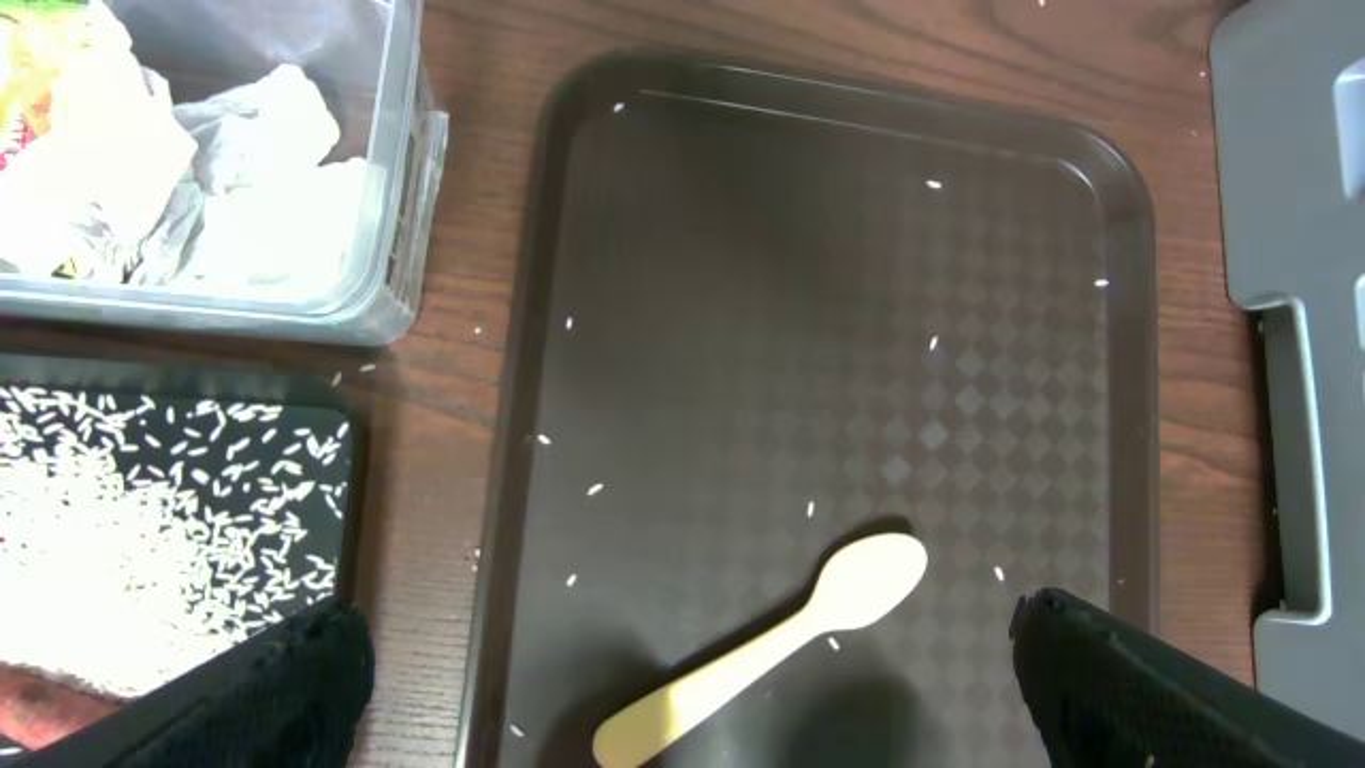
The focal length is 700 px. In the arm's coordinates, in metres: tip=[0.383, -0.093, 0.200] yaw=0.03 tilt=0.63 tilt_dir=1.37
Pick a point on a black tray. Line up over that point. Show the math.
Black tray: at (837, 257)
Where the gripper would land: (603, 538)
Offset right in the image ≈ 0.105 m
Offset up in the image ≈ 0.130 m
Image right, in the arm's axes = (cos(yaw), sin(yaw)) = (cos(0.03), sin(0.03)) = (1.000, 0.030)
Image up, in the arm's axes = (-sin(yaw), cos(yaw)) = (-0.030, 1.000)
Move = offset right · image right + offset up · image up = 0.105 · (1.000, 0.030) + 0.130 · (-0.030, 1.000) = (0.101, 0.133) m
New position = tip + move = (0.383, -0.093) + (0.101, 0.133) = (0.484, 0.040) m
Length of the move = √(0.101² + 0.133²) = 0.167 m
Lined up before moving (within 0.02 m)? 0.167 ≥ 0.02, so no
